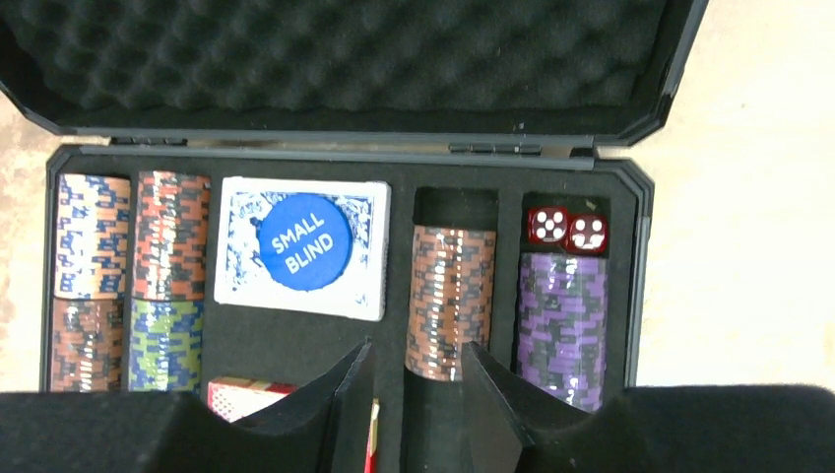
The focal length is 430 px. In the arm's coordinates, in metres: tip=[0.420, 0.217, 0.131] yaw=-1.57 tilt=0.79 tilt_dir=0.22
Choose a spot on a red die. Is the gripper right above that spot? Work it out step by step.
Red die: at (546, 217)
Where the gripper would land: (440, 325)
Offset right in the image ≈ 0.048 m
Offset up in the image ≈ 0.050 m
Image right, in the arm's axes = (cos(yaw), sin(yaw)) = (cos(-1.57), sin(-1.57)) = (0.001, -1.000)
Image up, in the arm's axes = (-sin(yaw), cos(yaw)) = (1.000, 0.001)
Move = offset right × image right + offset up × image up = 0.048 × (0.001, -1.000) + 0.050 × (1.000, 0.001) = (0.050, -0.048) m
Target = tip + move = (0.420, 0.217) + (0.050, -0.048) = (0.470, 0.169) m
Length of the move = √(0.050² + (-0.048)²) = 0.069 m
Lined up (within 0.02 m)? 0.069 ≥ 0.02, so no
